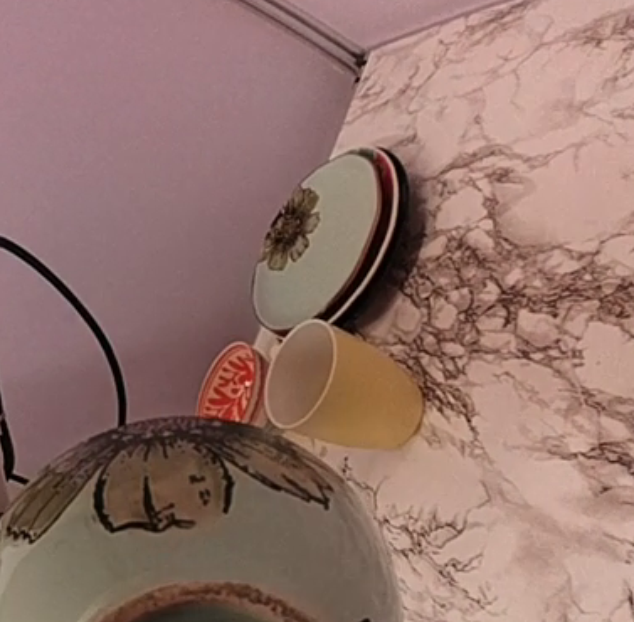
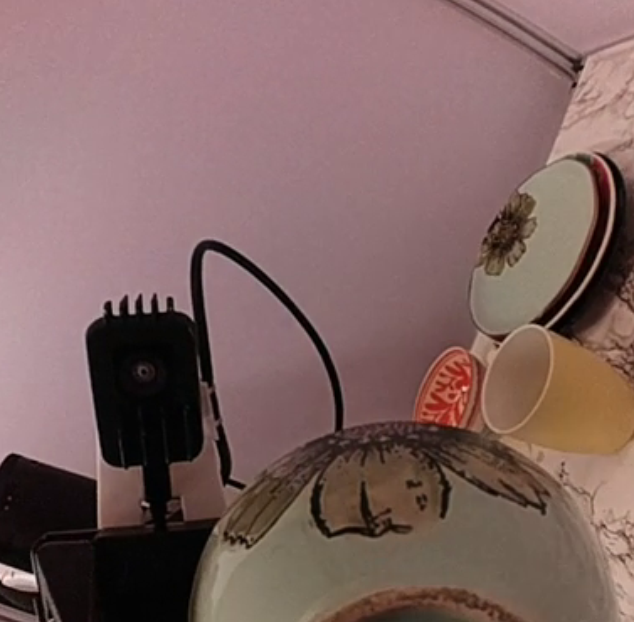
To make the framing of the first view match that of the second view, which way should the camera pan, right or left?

left

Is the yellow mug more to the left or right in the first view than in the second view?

left

